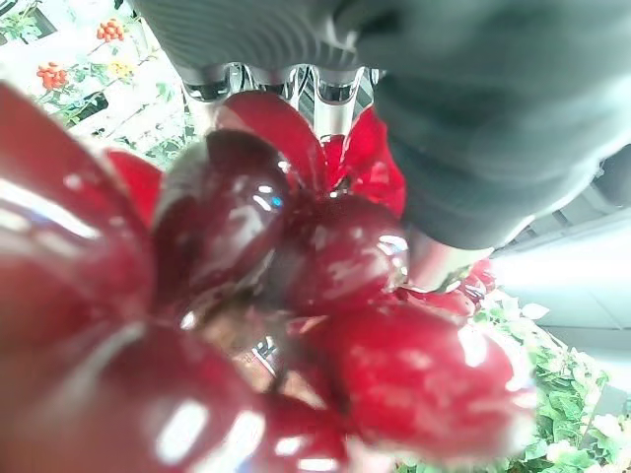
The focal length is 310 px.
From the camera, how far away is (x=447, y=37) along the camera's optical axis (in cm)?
4.6

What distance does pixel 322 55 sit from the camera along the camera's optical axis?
3.06 inches

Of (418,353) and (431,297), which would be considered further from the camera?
(431,297)

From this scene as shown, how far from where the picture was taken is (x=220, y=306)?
0.071 m

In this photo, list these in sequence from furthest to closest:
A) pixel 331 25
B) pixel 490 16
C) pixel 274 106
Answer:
pixel 274 106
pixel 331 25
pixel 490 16

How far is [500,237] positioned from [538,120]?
3.1 cm

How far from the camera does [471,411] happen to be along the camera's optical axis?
52mm

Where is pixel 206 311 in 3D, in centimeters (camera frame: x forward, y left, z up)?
(7.0, 2.6, -1.3)

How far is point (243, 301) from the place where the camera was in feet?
0.238

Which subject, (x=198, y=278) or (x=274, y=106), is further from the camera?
(x=274, y=106)

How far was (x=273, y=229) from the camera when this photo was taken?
6.4 centimetres

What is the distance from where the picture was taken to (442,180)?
0.063m

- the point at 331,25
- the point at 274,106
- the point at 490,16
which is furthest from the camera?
the point at 274,106

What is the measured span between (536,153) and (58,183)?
7.8cm

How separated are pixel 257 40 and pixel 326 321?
0.069 metres

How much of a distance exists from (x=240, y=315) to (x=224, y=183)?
0.032 m

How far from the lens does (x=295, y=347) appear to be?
67mm

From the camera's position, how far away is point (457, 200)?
0.212 ft

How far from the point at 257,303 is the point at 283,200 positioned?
0.025 meters

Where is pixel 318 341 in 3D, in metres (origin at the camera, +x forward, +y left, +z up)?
(0.063, 0.001, -0.018)

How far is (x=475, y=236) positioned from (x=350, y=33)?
5.0 cm

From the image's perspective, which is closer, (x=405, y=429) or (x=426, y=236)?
(x=405, y=429)

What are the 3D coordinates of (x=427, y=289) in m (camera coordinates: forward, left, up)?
(0.091, -0.031, -0.010)
